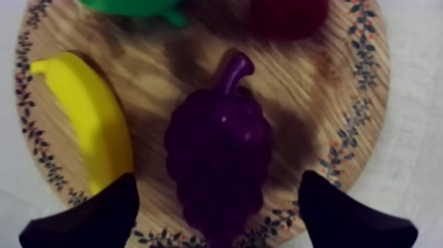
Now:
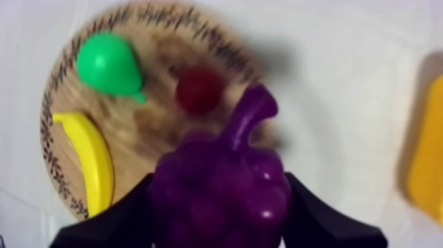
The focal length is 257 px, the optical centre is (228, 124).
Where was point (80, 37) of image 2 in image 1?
out of view
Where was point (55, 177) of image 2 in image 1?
[41, 160]
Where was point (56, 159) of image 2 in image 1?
[40, 133]
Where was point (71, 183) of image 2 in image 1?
[66, 167]
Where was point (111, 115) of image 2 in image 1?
[125, 52]
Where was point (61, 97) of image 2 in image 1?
[43, 36]
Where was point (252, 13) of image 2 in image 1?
out of view
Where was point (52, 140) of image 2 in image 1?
[32, 104]
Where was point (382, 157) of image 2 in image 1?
out of view
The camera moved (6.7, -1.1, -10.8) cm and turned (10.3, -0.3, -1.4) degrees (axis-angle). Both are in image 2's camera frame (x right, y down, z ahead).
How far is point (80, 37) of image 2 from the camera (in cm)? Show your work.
Same point in image 1: out of view, so can't triangulate
Depth ≈ 27.3 cm
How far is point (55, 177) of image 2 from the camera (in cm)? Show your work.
Same point in image 1: (41, 160)
Lens distortion: too large to triangulate
Depth ≈ 28.4 cm
